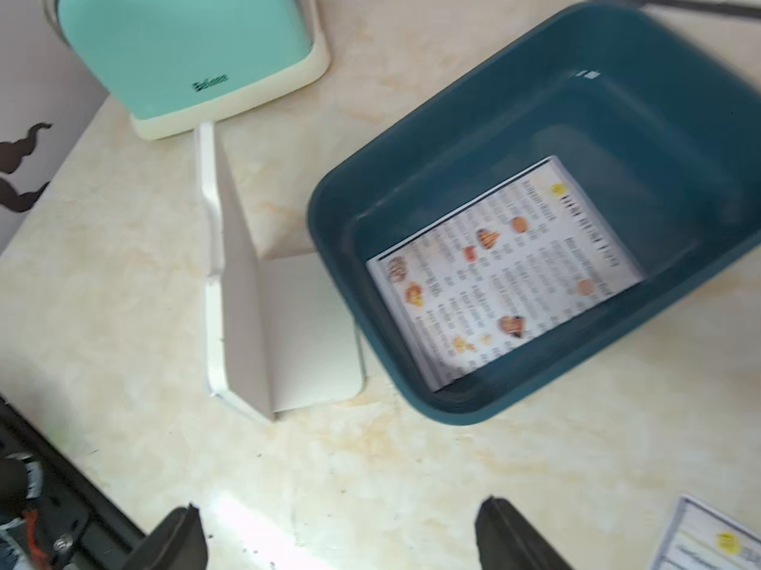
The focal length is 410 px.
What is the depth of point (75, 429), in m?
0.464
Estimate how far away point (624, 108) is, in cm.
40.0
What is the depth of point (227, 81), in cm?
48.8
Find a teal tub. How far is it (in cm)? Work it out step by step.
Pixel: (685, 137)
Edge pixels: (463, 75), (637, 328)
Size in the image = sqrt((637 - 463)^2 + (328 - 75)^2) = 307 px
Physical size: about 25.5 cm
Depth = focal length * physical size / size in the image = 410 * 25.5 / 307 = 34.1 cm
